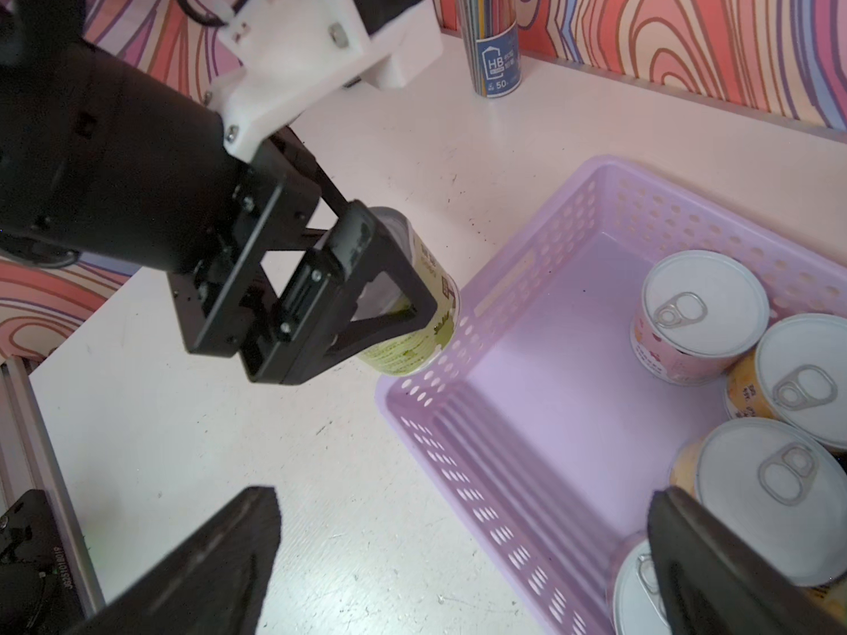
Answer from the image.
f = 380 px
Compared with the fingertips, the small can located at (703, 315) sits off to the side by 15.6 cm right.
Compared with the fingertips, the lavender basket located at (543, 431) sits off to the side by 5.7 cm right.
The distance between the lens and the lavender basket is 30.9 cm.
The approach-axis offset between the TCP and the small can located at (703, 315) is 16.4 cm.
